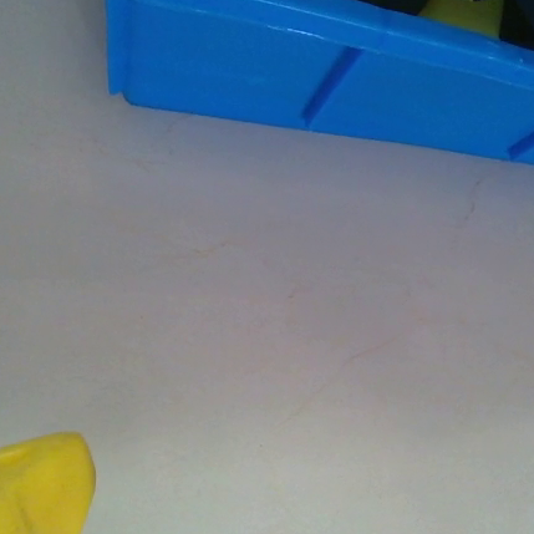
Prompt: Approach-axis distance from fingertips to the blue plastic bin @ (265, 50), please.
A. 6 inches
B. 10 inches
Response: A.

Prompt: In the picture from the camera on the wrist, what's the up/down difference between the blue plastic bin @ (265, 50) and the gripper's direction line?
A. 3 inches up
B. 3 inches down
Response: A.

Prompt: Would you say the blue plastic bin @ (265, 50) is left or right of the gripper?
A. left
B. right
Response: A.

